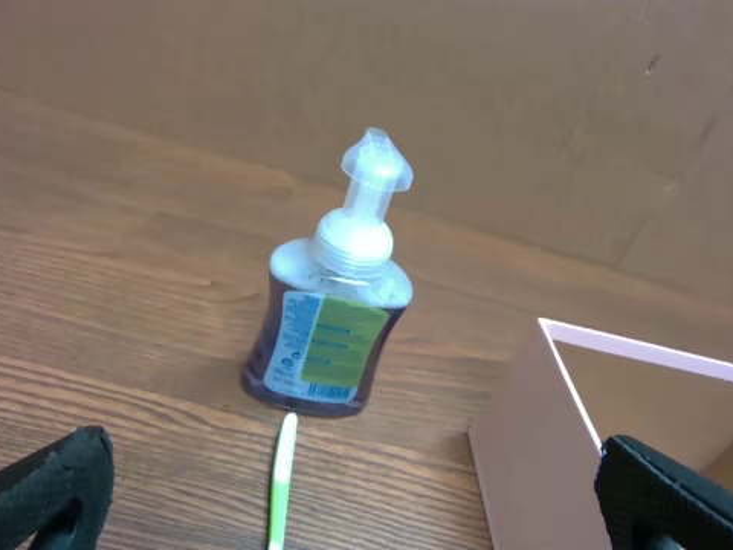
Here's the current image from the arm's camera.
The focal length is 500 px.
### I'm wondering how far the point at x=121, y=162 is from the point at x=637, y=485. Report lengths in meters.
Roughly 0.537 m

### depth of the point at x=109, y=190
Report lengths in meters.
Roughly 0.456 m

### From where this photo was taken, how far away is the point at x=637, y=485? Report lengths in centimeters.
Roughly 8.3 cm

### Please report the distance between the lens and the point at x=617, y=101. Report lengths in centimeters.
Roughly 54.4 cm

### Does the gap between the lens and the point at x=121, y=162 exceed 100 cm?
No

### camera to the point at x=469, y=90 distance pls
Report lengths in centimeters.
Roughly 54.2 cm

